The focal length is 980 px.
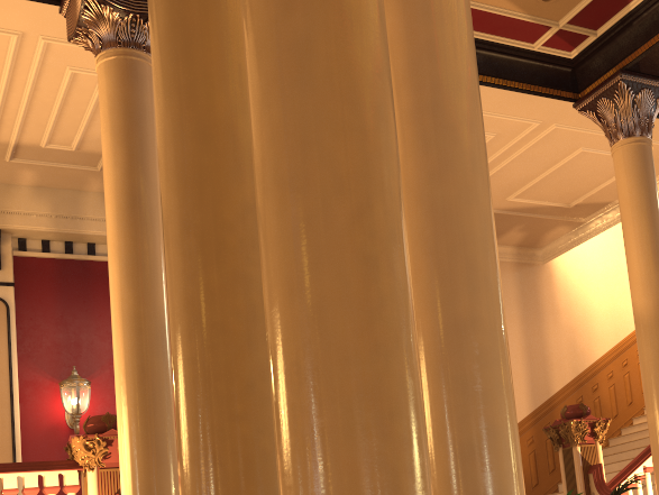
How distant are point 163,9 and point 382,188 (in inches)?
52.1

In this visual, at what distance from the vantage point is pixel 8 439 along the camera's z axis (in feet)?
33.8

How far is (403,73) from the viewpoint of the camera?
11.9 feet

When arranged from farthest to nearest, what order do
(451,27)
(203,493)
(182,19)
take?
1. (451,27)
2. (182,19)
3. (203,493)

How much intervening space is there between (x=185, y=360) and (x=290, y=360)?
0.85 m

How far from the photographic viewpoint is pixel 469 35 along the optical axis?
3725 mm

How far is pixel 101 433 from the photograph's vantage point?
7143 mm

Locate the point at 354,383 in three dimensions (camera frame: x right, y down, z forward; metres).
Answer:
(0.05, 0.29, 2.13)

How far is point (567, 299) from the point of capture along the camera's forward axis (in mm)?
14171

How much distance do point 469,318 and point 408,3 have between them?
1.17m

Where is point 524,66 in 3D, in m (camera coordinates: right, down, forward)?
(1.67, -1.55, 8.69)

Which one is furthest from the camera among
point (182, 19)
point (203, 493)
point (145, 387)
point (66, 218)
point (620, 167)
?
point (66, 218)

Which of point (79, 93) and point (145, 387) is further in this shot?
point (79, 93)

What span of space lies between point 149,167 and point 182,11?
132 inches

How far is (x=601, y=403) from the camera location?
1379 centimetres

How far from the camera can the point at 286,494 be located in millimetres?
2144

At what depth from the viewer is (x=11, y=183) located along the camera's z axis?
1091cm

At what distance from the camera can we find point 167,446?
19.7ft

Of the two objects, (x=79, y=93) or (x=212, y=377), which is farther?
(x=79, y=93)

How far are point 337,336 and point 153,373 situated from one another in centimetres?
412

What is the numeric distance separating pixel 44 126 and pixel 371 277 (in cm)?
807

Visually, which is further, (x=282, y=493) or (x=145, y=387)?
(x=145, y=387)

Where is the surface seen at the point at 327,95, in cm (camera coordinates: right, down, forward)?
(0, -34, 235)
